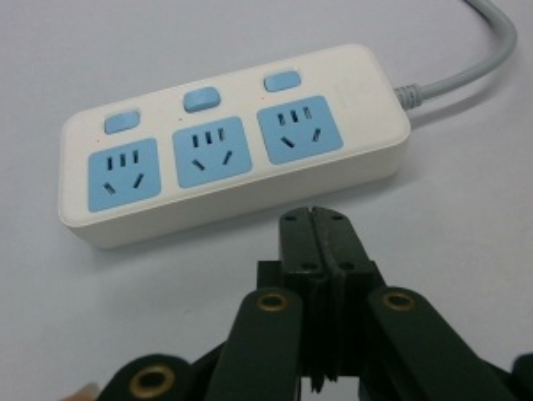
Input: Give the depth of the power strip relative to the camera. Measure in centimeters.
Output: 18.0 centimeters
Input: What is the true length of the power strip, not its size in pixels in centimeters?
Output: 16.3 centimeters
